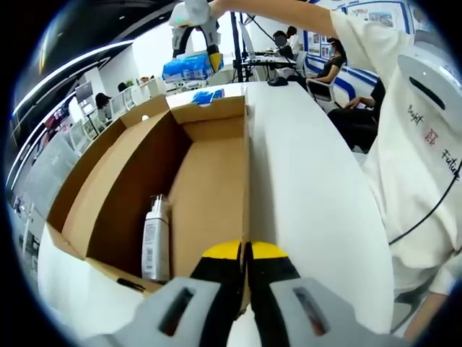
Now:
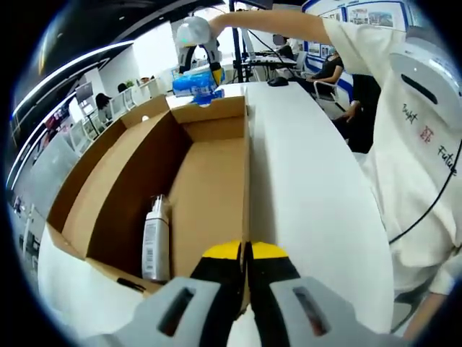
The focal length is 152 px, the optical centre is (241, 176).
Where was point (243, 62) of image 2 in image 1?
[243, 62]
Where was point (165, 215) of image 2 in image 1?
[165, 214]
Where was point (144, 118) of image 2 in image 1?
[144, 117]
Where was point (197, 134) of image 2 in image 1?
[197, 134]
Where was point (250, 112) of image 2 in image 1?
[250, 112]
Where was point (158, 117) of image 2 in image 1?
[158, 117]
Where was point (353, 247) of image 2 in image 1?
[353, 248]
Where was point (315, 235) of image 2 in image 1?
[315, 235]
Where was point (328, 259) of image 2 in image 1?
[327, 260]
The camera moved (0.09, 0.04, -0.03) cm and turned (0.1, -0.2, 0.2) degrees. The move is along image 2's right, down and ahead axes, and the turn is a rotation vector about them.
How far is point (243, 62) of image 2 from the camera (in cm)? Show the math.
In image 1: (243, 62)
Lens distortion: too large to triangulate
Depth by eye ≈ 71.5 cm
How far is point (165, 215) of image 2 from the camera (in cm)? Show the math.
In image 1: (165, 214)
Lens distortion: too large to triangulate
Depth by eye ≈ 18.1 cm
